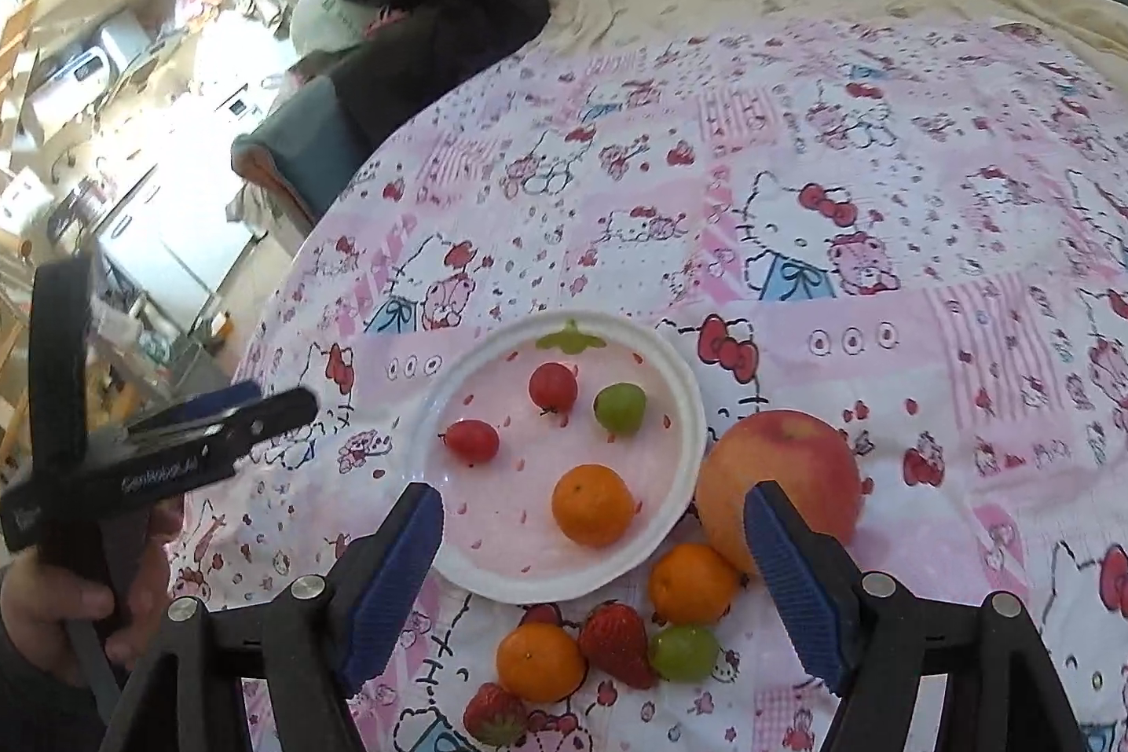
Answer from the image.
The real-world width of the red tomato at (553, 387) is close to 0.03 meters.
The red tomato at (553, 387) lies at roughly 0.31 meters from the camera.
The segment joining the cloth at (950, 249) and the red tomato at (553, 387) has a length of 0.30 meters.
